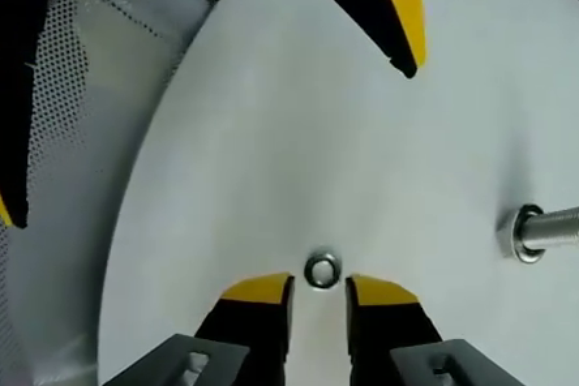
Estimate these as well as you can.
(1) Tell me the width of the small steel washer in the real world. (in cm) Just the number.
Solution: 1.9
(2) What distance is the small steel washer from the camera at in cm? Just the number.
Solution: 13.3
